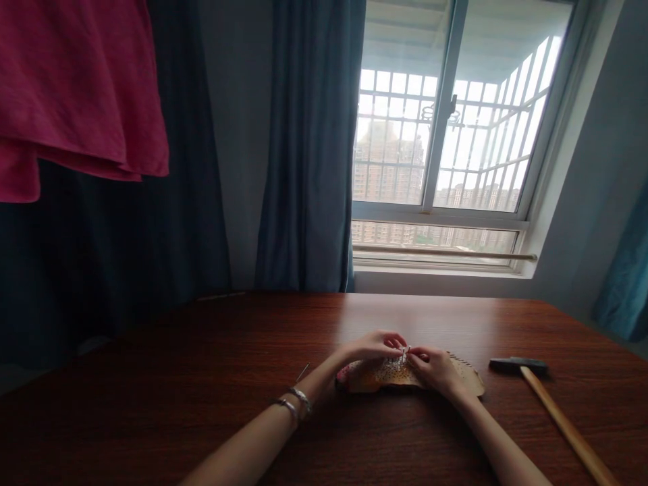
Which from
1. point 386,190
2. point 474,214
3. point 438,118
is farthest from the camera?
point 386,190

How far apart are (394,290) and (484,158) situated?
1496 millimetres

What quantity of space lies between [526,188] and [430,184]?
1.805 ft

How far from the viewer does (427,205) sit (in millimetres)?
933

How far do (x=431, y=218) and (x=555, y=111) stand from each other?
2.753ft

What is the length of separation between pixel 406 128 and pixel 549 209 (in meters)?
1.21

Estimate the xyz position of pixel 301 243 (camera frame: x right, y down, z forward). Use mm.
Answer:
(-79, -1, 874)

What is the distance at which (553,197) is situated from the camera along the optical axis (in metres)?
0.73

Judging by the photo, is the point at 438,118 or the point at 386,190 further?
the point at 386,190

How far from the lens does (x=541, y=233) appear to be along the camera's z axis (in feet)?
2.61

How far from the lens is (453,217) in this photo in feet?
3.04

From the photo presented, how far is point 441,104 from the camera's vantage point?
0.75m

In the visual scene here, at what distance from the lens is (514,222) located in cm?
90.8

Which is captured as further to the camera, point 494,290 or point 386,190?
point 386,190

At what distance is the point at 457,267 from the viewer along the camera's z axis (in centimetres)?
98.9

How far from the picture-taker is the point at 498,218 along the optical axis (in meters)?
0.92

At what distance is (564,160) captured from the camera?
0.67 meters

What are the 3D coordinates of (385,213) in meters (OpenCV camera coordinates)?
(0.295, -0.192, 0.990)

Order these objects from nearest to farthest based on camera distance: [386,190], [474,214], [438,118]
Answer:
[438,118]
[474,214]
[386,190]

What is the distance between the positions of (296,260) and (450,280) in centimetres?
81.0

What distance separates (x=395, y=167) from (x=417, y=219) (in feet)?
2.65

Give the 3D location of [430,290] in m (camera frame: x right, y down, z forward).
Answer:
(0.597, 0.368, 1.094)

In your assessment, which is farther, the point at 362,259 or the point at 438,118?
the point at 362,259
